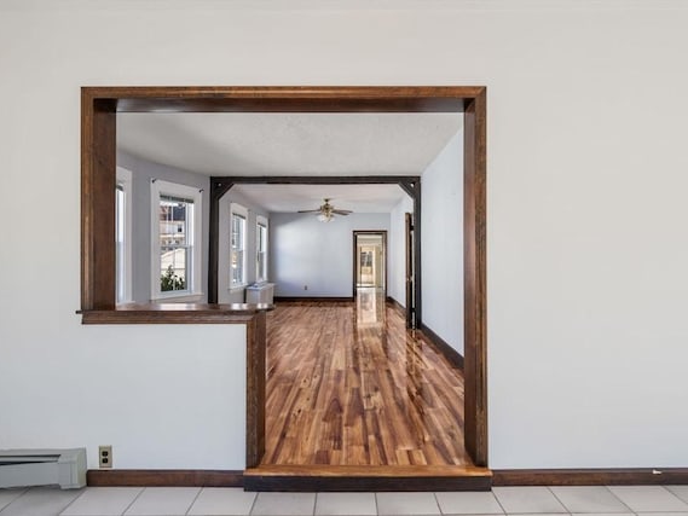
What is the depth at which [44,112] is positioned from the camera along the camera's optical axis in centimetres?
218

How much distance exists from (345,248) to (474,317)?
9200 millimetres

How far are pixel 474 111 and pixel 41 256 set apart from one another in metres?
2.41

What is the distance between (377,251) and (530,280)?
56.8ft

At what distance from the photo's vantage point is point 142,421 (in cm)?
218

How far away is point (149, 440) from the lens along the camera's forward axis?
85.6 inches

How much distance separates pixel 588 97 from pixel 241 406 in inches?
96.1

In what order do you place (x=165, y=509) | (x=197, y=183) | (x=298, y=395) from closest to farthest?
(x=165, y=509), (x=298, y=395), (x=197, y=183)

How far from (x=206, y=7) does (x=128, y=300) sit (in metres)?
3.60

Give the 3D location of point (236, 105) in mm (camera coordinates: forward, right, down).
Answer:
(2274, -588, -833)

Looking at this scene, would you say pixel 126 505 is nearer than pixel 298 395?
Yes

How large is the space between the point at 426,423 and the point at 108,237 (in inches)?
92.5

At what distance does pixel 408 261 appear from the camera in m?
7.66

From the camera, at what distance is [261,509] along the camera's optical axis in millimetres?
1991

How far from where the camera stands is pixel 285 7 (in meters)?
2.17

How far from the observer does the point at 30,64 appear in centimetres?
218

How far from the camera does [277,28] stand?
2.20 meters

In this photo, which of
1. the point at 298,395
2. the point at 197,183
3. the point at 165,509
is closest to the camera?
the point at 165,509

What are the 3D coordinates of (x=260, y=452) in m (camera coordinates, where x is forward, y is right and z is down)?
(2.25, -0.45, 1.05)

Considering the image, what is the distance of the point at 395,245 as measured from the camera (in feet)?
34.4

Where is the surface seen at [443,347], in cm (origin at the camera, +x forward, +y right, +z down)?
(507, 120, 109)

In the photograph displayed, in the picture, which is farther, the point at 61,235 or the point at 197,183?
the point at 197,183

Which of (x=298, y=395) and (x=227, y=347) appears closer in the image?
(x=227, y=347)
